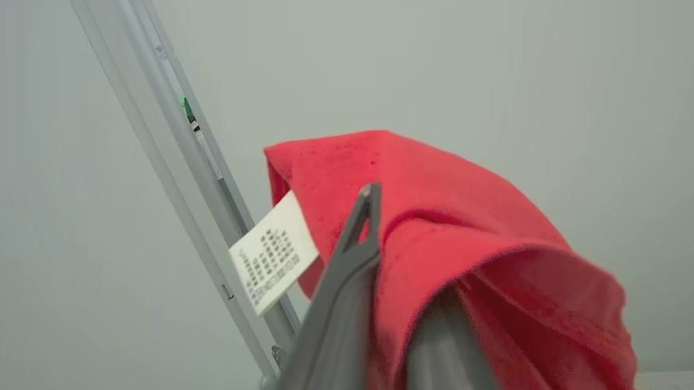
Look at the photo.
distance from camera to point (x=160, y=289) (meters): 0.616
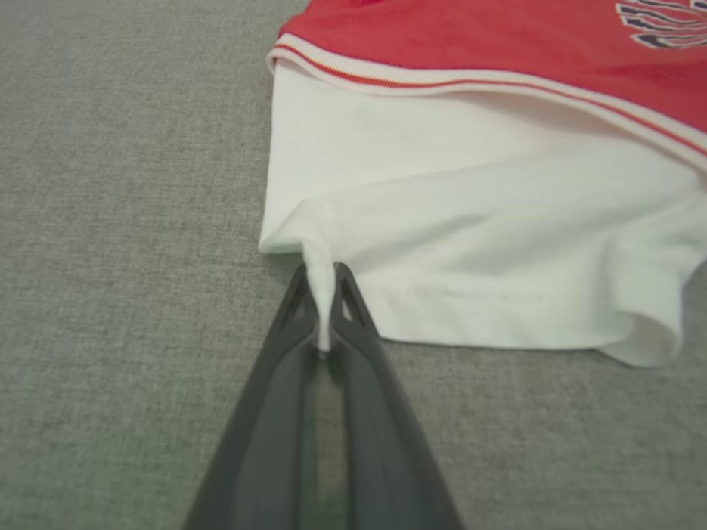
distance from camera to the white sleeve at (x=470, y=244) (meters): 0.101
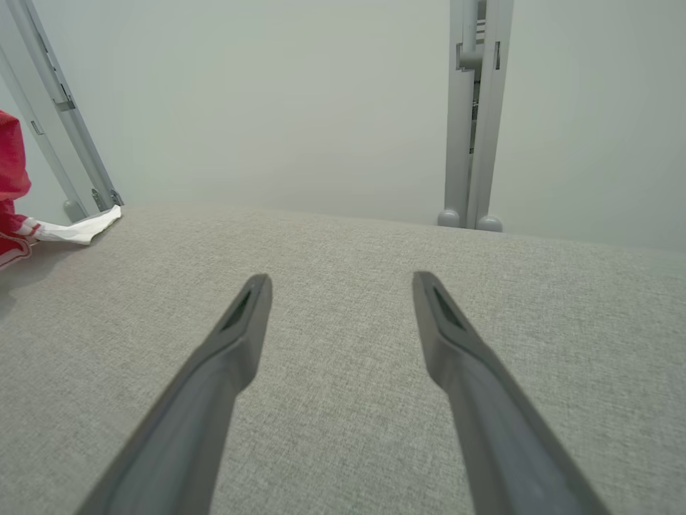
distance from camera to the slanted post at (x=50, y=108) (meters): 0.878
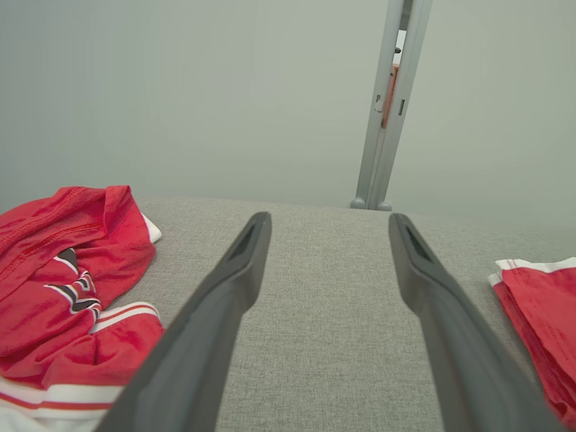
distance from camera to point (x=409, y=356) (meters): 0.221
